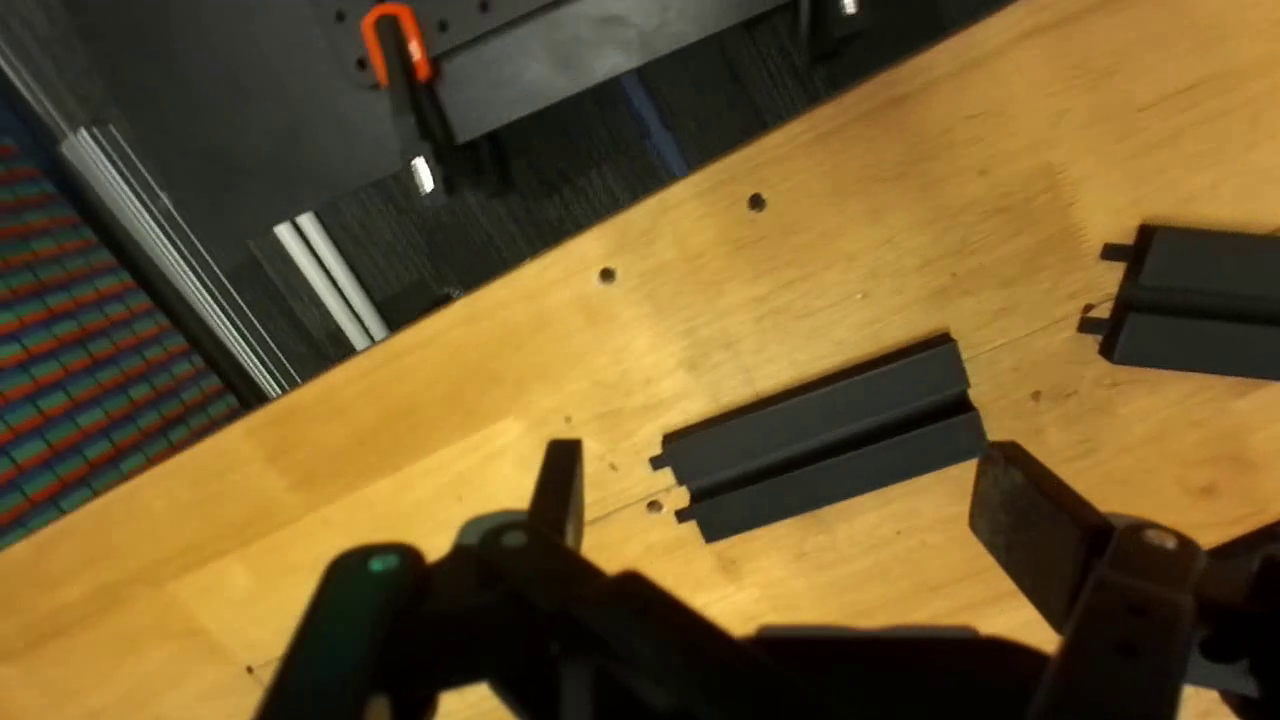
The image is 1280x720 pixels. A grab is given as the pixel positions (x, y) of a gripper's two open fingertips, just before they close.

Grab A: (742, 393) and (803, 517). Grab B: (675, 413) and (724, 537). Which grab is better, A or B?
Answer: A

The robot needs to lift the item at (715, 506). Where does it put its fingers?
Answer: [[788, 372], [844, 509]]

